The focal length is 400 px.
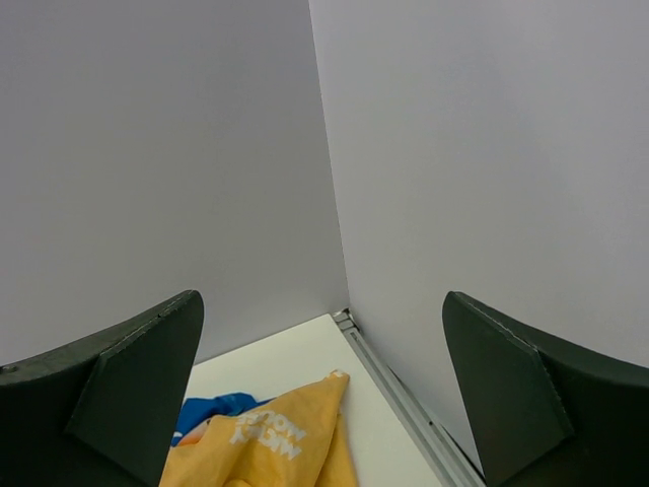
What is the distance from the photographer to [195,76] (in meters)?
0.625

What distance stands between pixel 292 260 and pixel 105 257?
36.1 cm

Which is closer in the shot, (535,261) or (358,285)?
(535,261)

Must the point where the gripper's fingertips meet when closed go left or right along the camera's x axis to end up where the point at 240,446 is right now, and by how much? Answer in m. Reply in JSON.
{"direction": "left", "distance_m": 0.118}

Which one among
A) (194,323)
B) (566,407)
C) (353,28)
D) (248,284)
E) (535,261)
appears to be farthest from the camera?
(248,284)

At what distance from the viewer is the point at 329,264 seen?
920mm

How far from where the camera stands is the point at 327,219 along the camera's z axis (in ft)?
2.797

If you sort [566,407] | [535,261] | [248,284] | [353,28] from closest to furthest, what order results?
1. [566,407]
2. [535,261]
3. [353,28]
4. [248,284]

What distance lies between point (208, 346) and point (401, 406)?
43.8 centimetres

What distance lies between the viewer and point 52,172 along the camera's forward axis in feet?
2.002

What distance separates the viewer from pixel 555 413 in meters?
0.074

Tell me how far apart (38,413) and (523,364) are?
0.093 meters

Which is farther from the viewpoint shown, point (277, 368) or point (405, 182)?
point (277, 368)

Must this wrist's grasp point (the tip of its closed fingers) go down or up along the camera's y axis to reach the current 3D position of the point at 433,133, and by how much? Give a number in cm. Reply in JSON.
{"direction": "up", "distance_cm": 15.4}

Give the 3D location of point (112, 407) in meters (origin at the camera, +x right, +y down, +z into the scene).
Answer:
(-0.047, 0.036, 0.089)

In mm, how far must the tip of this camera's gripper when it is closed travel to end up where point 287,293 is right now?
775

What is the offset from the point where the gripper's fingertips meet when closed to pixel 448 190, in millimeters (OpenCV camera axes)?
(157, -88, 331)

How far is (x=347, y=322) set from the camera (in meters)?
0.979

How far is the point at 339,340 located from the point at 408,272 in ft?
1.101

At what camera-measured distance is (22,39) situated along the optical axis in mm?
524

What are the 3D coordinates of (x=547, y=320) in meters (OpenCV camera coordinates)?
(0.229, 0.073, 0.401)

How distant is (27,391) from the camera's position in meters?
0.064

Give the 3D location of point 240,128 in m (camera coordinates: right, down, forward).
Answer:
(-0.139, -0.207, 0.689)

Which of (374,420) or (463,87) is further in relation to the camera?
(374,420)

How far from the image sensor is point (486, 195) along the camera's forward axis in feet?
1.389

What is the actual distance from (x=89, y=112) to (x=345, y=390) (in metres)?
0.649

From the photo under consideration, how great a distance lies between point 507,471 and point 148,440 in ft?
0.300
